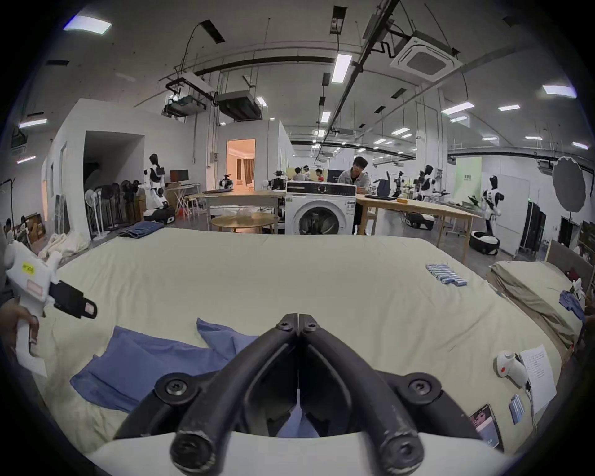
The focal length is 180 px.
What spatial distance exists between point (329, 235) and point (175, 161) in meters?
5.840

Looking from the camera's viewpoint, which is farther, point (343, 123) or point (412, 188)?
point (343, 123)

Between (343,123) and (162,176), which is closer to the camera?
(162,176)

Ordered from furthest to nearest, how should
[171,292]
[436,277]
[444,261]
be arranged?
[444,261] → [436,277] → [171,292]

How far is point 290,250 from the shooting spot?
74.7cm

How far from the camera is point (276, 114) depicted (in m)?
7.187

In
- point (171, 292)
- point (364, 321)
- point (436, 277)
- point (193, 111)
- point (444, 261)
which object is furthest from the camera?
point (193, 111)

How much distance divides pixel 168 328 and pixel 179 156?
20.498 feet

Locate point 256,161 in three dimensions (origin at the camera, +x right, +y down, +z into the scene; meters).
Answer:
(-1.466, -2.734, 5.822)

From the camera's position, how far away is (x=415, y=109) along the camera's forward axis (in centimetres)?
457.3

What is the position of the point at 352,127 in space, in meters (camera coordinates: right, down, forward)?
(2.786, -5.549, 7.486)

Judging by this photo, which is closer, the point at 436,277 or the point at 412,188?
the point at 436,277

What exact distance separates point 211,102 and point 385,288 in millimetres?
6755

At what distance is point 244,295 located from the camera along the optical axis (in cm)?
44.8

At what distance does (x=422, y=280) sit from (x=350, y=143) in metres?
8.563

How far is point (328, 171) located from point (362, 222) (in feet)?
21.823

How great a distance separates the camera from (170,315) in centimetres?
33.3

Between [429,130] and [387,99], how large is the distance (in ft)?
9.722

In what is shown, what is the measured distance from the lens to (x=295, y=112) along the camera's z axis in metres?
7.058

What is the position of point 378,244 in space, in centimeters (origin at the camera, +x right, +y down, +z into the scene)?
(41.8, 3.1, 85.2)

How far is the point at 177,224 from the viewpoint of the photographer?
125.61 inches

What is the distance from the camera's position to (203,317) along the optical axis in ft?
1.156

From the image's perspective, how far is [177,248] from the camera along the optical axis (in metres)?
0.693
